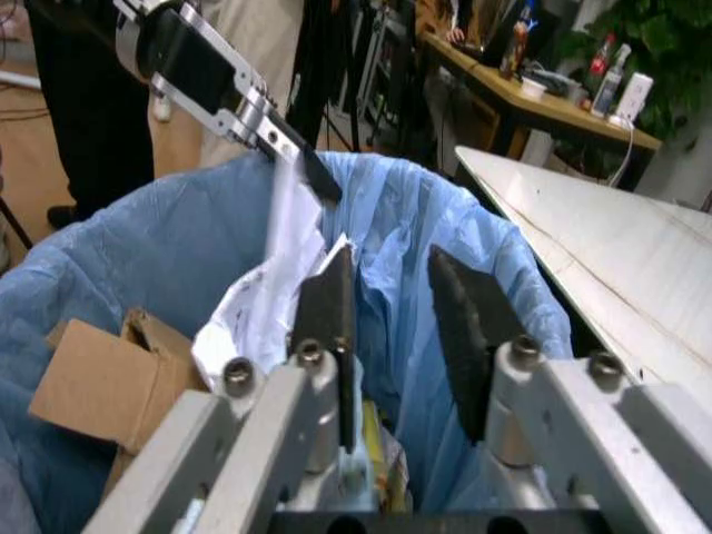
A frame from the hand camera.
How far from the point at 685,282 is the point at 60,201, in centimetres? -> About 193.8 centimetres.
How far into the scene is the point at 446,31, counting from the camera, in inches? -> 83.7 inches or so.
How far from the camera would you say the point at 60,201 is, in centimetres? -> 148.6 centimetres, roughly.
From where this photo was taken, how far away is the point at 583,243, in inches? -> Roughly 16.6 inches.
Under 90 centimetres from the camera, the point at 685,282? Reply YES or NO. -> YES
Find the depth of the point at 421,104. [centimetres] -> That's 224.8 centimetres.
